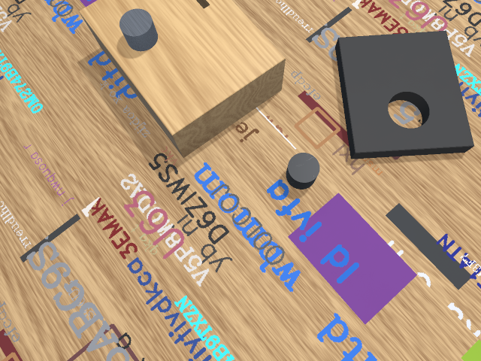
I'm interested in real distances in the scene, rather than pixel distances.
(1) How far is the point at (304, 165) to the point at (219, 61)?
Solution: roughly 106 millimetres
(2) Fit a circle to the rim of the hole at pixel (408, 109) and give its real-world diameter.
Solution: roughly 34 millimetres
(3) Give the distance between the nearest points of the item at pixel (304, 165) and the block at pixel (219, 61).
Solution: roughly 60 millimetres
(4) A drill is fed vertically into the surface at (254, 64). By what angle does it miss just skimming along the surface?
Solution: roughly 90°
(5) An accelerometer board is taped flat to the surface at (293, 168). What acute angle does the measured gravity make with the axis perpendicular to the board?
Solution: roughly 0°
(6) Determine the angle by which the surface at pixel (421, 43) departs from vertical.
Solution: roughly 90°
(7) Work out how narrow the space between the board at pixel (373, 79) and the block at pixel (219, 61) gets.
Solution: roughly 53 millimetres
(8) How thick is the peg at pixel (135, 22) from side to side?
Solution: roughly 25 millimetres
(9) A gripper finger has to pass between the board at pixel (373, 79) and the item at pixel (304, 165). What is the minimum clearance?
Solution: roughly 32 millimetres
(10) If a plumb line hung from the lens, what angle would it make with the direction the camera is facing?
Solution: roughly 17°
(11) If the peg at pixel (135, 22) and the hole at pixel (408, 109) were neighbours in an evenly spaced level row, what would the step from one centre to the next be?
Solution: roughly 224 millimetres
